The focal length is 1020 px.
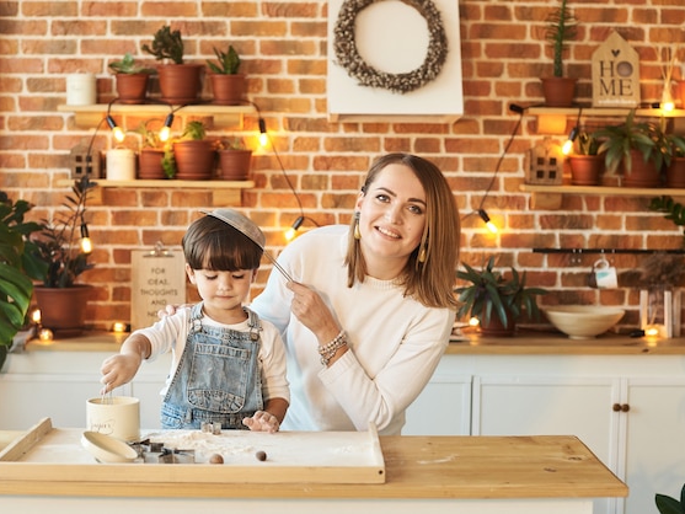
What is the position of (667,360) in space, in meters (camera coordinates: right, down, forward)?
(1.36, 0.44, 4.27)

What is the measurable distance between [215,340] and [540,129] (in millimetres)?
2502

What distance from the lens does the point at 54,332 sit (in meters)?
4.32

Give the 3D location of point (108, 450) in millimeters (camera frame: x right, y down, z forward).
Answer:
(-468, 388, 2033)

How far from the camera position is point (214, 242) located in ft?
8.17

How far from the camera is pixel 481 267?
4650 mm

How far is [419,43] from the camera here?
14.2 ft

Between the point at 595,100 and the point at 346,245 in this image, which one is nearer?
the point at 346,245

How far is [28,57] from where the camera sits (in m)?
4.53

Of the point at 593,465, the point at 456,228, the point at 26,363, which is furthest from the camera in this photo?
the point at 26,363

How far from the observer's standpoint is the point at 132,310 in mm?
4468

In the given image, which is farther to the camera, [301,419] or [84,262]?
[84,262]

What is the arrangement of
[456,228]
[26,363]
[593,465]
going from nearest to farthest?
[593,465] → [456,228] → [26,363]

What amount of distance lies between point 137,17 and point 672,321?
2.74m

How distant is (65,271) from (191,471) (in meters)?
2.55

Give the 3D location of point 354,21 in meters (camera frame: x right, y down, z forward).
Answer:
(0.05, -1.00, 4.32)

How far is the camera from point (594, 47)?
462 cm

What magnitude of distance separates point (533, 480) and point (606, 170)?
9.40 ft

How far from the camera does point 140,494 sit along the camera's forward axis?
1.95m

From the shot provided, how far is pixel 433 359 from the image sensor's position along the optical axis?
2643 mm

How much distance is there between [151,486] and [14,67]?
10.1 feet

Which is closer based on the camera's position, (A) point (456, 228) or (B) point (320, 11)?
(A) point (456, 228)

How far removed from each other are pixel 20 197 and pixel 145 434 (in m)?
2.59
